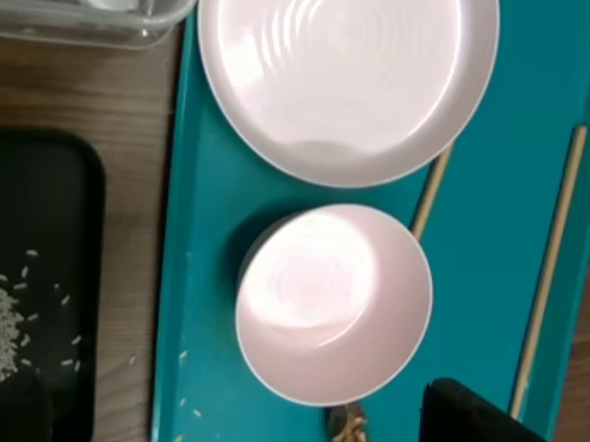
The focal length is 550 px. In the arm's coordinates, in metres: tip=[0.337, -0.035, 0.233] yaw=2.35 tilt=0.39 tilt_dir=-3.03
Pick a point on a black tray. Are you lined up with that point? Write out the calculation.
Black tray: pixel (22, 175)
Spot straight below the gripper: (136, 199)
Gap right in the image ≈ -0.063 m
Gap up in the image ≈ 0.016 m
Image right, in the arm's axes = (cos(yaw), sin(yaw)) = (cos(2.35), sin(2.35)) = (-0.703, 0.711)
Image up, in the arm's axes = (-sin(yaw), cos(yaw)) = (-0.711, -0.703)
Move = gap right * image right + gap up * image up = -0.063 * (-0.703, 0.711) + 0.016 * (-0.711, -0.703) = (0.033, -0.056) m
Target = tip + move = (0.337, -0.035) + (0.033, -0.056) = (0.370, -0.091) m
Length of the move = sqrt(0.033^2 + (-0.056)^2) = 0.065 m
Lined up (within 0.02 m)? 0.065 >= 0.02, so no
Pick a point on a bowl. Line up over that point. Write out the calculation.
Bowl: pixel (335, 279)
Spot straight below the gripper: (136, 199)
Gap right in the image ≈ 0.125 m
Gap up in the image ≈ -0.054 m
Image right, in the arm's axes = (cos(yaw), sin(yaw)) = (cos(2.35), sin(2.35)) = (-0.703, 0.711)
Image up, in the arm's axes = (-sin(yaw), cos(yaw)) = (-0.711, -0.703)
Move = gap right * image right + gap up * image up = 0.125 * (-0.703, 0.711) + (-0.054) * (-0.711, -0.703) = (-0.049, 0.127) m
Target = tip + move = (0.337, -0.035) + (-0.049, 0.127) = (0.288, 0.092) m
Length of the move = sqrt((-0.049)^2 + 0.127^2) = 0.136 m
Lined up before the move (within 0.02 m)? 0.136 >= 0.02, so no
